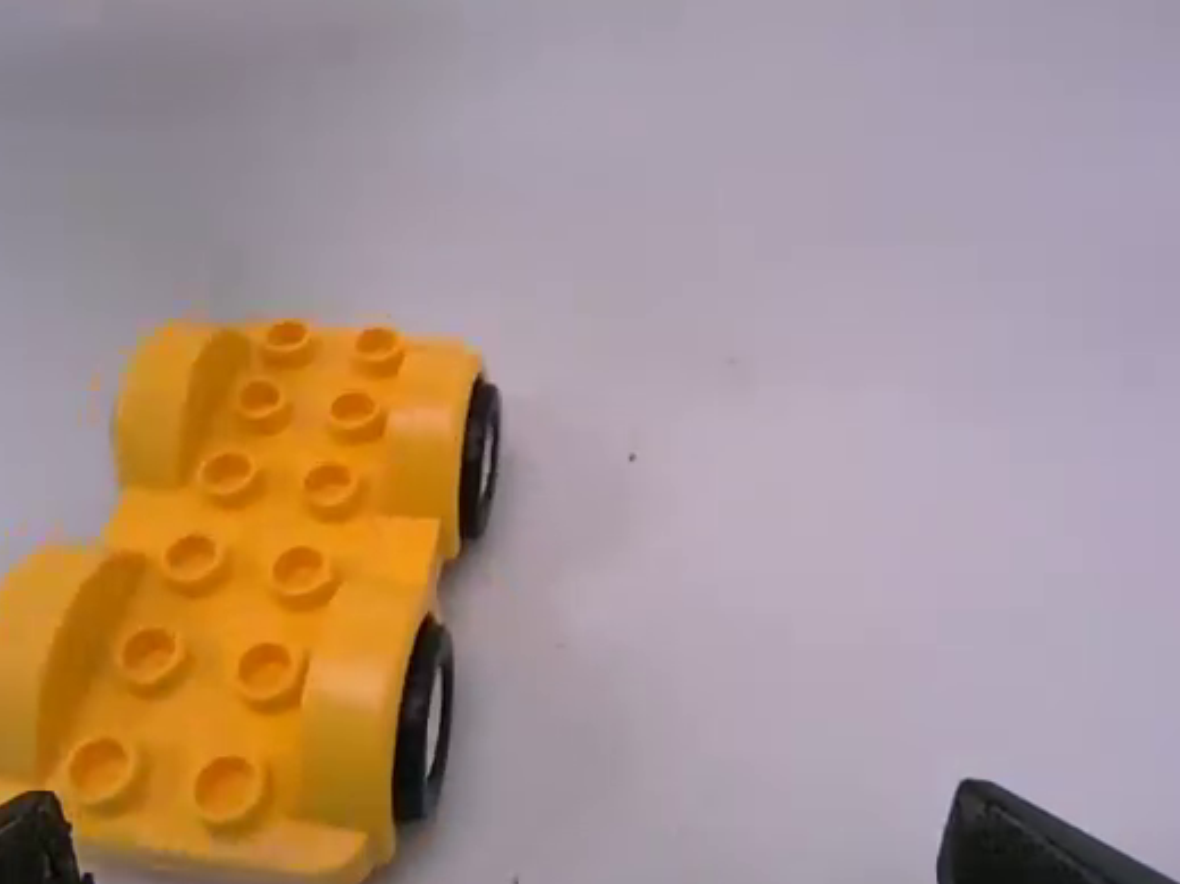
- So how far away from us is the yellow car in this picture? Tell me briefly.
- From where the picture was taken, the yellow car is about 13cm away.
- How wide must the gripper open to fit around the yellow car? Tell me briefly.
- From the image, the width of the yellow car is estimated at 6cm.
